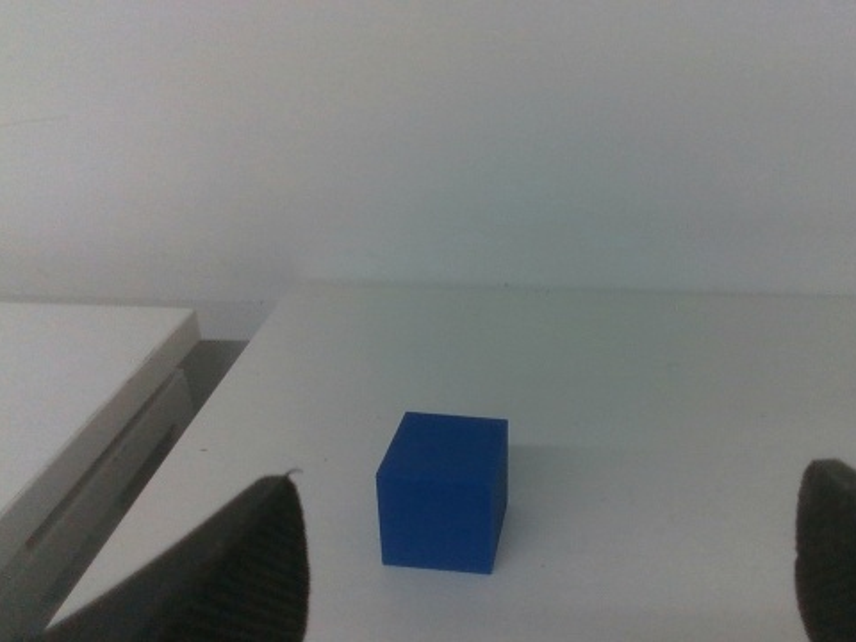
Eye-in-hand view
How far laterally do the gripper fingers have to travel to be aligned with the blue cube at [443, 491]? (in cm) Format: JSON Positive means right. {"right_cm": -3.9}
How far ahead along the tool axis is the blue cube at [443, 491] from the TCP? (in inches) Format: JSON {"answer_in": 7.6}
